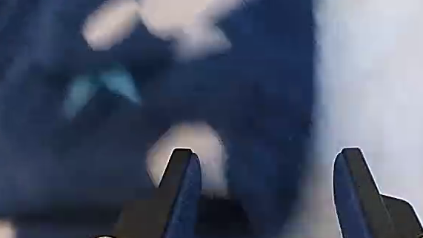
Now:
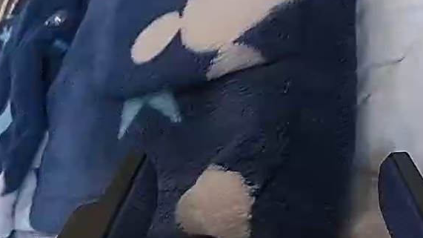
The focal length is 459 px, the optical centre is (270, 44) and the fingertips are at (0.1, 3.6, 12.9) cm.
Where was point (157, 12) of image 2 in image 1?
out of view
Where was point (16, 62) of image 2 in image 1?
out of view
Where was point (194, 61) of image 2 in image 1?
[159, 45]
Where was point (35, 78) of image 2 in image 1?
out of view
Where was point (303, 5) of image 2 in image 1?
[267, 0]
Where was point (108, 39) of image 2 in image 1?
[51, 20]
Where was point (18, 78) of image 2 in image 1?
out of view
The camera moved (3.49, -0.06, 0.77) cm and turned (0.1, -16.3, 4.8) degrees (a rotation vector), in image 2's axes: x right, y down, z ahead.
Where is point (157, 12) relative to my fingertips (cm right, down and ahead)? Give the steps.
Match in image 1: out of view, so can't triangulate
Depth by eye ≈ 19.0 cm
Right of the camera = (x - centre x) * depth / focal length = (157 - 270) * 19.0 / 459 = -4.7 cm
Down from the camera = (y - centre y) * depth / focal length = (12 - 44) * 19.0 / 459 = -1.3 cm
Offset = (right, down, depth) - fingertips = (-4.7, -1.3, 19.0) - (0.1, 3.6, 12.9) = (-4.8, -4.9, 6.1) cm
Between the fingers? no
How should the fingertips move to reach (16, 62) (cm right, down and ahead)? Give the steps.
Match in image 1: out of view, so can't triangulate
Depth by eye ≈ 27.2 cm
Right of the camera ≈ -16.9 cm
Down from the camera ≈ 1.2 cm
Offset = (right, down, depth) - fingertips = (-16.9, 1.2, 27.2) - (0.1, 3.6, 12.9) = (-17.0, -2.4, 14.3) cm
Between the fingers? no
